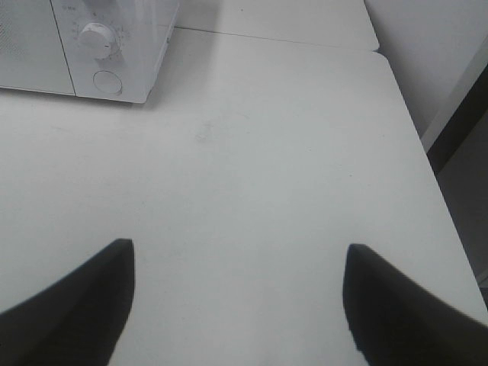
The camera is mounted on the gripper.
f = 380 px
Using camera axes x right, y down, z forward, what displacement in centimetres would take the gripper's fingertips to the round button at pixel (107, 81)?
(-17.5, -14.3, 37.2)
